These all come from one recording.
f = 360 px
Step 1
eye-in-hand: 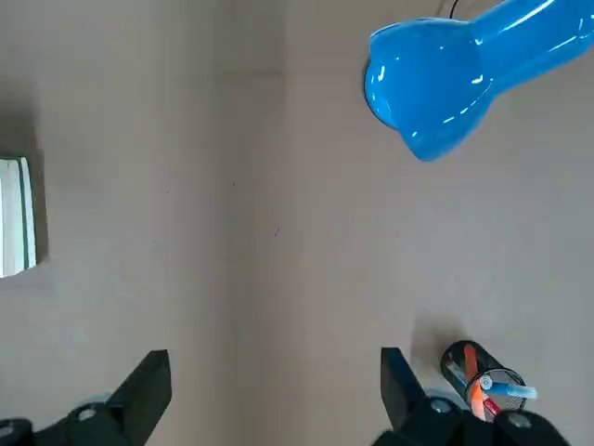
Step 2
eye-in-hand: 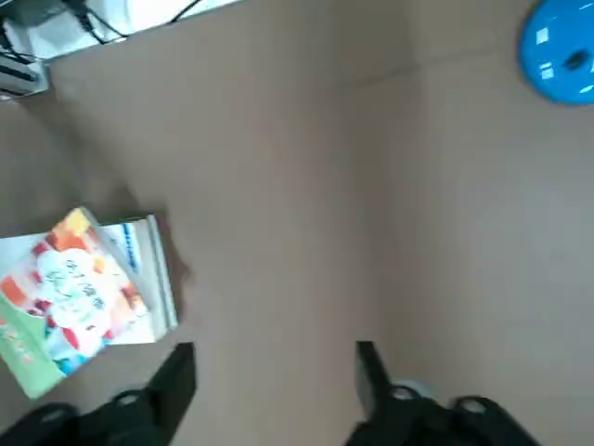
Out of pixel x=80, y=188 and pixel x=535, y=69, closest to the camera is pixel x=535, y=69.
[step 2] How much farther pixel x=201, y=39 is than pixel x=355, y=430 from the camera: 406 mm.
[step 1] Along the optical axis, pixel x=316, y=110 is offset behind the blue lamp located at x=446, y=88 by 309 mm.
